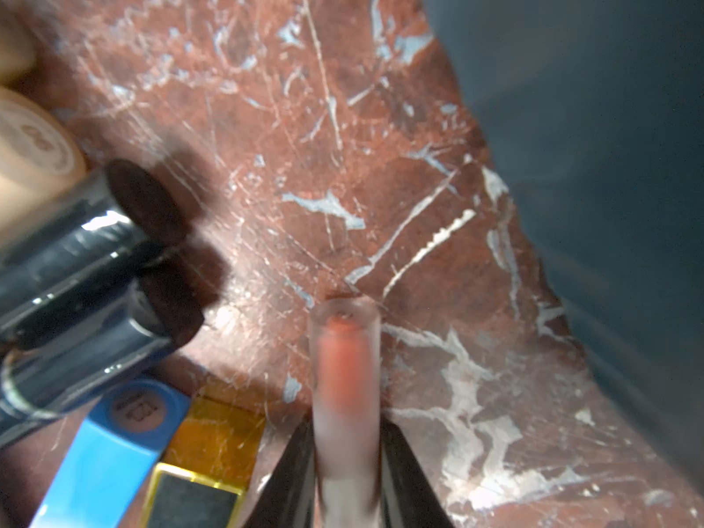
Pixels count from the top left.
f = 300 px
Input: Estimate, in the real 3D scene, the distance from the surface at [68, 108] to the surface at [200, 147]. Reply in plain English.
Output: Looks like 1.2 inches.
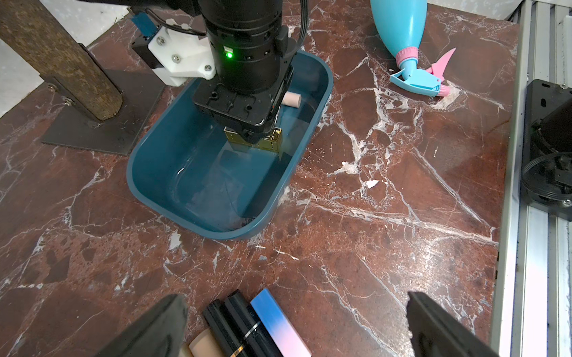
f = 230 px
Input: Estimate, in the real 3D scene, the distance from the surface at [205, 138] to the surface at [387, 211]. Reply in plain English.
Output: Looks like 10.2 inches.
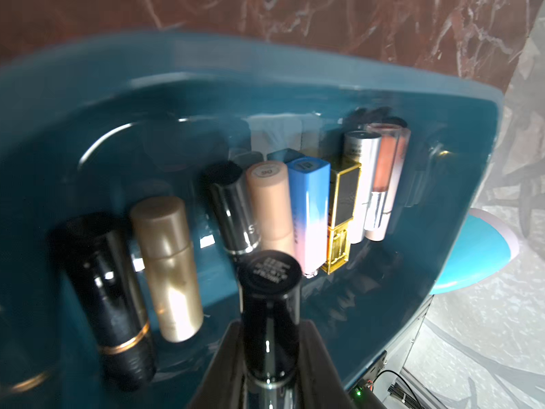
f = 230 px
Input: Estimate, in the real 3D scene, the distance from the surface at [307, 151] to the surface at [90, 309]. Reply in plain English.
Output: Looks like 4.8 inches.
